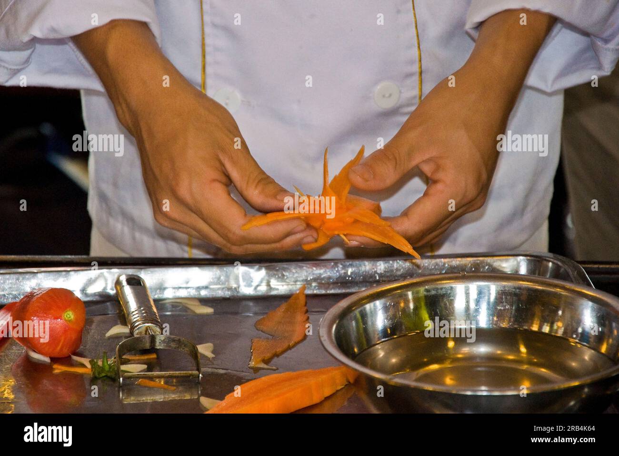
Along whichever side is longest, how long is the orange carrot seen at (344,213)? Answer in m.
That's around 0.138m.

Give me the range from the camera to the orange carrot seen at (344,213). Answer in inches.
It's about 34.7in away.

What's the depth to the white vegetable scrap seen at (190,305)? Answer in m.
Maybe 0.920m.

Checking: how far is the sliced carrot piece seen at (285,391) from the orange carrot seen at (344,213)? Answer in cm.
I'd say 17.9cm.

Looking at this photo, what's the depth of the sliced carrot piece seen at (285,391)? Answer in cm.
It's roughly 76.1cm from the lens.

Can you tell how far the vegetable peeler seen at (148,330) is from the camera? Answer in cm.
Depth: 84.2cm.

